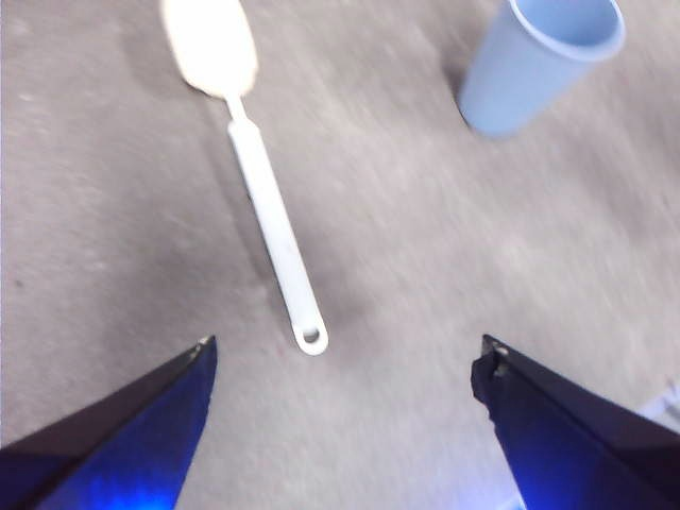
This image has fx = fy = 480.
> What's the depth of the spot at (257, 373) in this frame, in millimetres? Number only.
295
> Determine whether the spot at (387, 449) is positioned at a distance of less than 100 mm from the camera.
no
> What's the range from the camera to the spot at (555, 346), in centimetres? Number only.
34.3
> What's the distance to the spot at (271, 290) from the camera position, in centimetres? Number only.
31.6
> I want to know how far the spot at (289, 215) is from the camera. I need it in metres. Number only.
0.340
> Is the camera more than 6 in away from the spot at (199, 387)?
no
